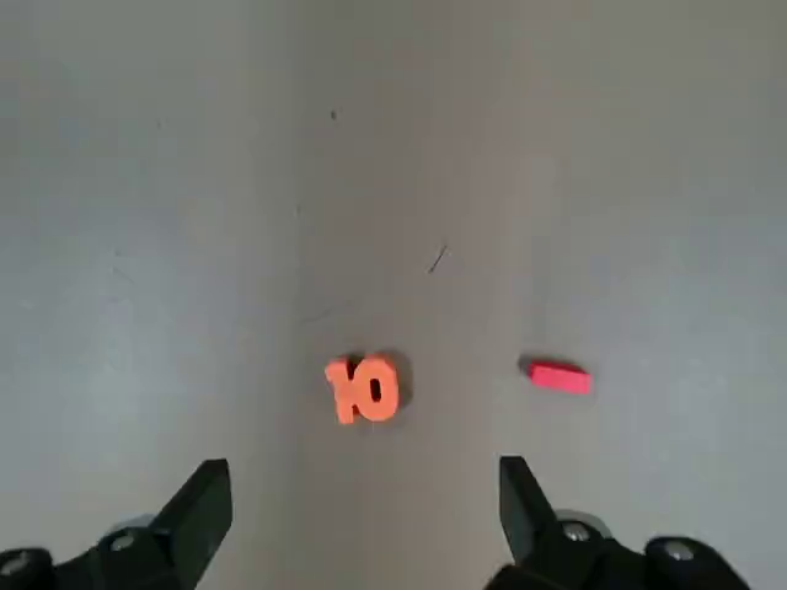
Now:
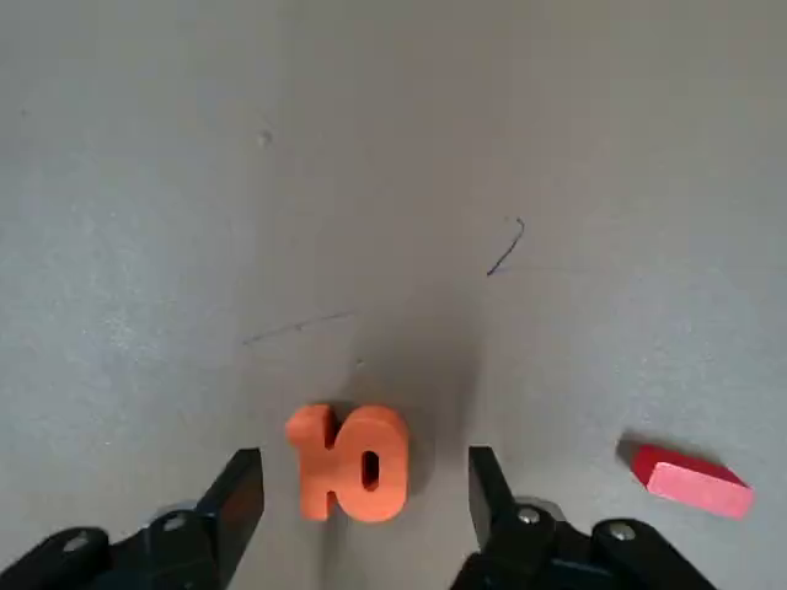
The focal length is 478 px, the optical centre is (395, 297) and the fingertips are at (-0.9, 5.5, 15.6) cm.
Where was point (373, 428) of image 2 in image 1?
[374, 366]
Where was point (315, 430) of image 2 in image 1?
[341, 371]
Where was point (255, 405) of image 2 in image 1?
[303, 362]
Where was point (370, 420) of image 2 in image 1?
[373, 362]
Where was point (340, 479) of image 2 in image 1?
[358, 397]
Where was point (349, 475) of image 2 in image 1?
[364, 394]
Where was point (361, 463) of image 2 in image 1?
[370, 386]
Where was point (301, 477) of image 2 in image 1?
[336, 399]
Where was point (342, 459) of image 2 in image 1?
[358, 385]
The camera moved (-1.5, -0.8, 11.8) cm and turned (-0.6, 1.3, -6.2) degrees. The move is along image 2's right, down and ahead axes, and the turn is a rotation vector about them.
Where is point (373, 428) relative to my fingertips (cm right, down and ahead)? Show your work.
Same point in image 1: (374, 366)
Lens distortion: small
With the camera's turn undone = (374, 366) rotated by (0.6, -1.3, 6.2) degrees = (356, 358)
Shift in y = 358 - 428 = -70 px
Pixels from centre = 358 - 297 = 61 px
Depth = (focal length * move down - pixels from centre * move ahead) / shift = (478 * (-0.8) - 61 * 11.8) / (-70) = (-382.4 - 719.8) / (-70) = -1102.2 / (-70) = 15.7 cm
Right of the camera = (x - centre x) * depth / focal length = (373 - 395) * 15.7 / 478 = -0.7 cm
Down from the camera = (y - centre y) * depth / focal length = (428 - 297) * 15.7 / 478 = 4.3 cm
Offset = (right, down, depth) - fingertips = (-0.7, 4.3, 15.7) - (-0.9, 5.5, 15.6) = (0.2, -1.2, 0.1) cm
Between the fingers? maybe
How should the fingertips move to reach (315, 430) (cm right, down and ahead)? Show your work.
Same point in image 1: (341, 371)
Lens distortion: small
With the camera's turn undone = (341, 371) rotated by (0.6, -1.3, 6.2) degrees = (323, 359)
Shift in y = 359 - 430 = -71 px
Pixels from centre = 359 - 297 = 62 px
Depth = (focal length * move down - pixels from centre * move ahead) / shift = (478 * (-0.8) - 62 * 11.8) / (-71) = (-382.4 - 731.6) / (-71) = -1114 / (-71) = 15.7 cm
Right of the camera = (x - centre x) * depth / focal length = (315 - 395) * 15.7 / 478 = -2.6 cm
Down from the camera = (y - centre y) * depth / focal length = (430 - 297) * 15.7 / 478 = 4.4 cm
Offset = (right, down, depth) - fingertips = (-2.6, 4.4, 15.7) - (-0.9, 5.5, 15.6) = (-1.7, -1.1, 0.1) cm
Between the fingers? maybe
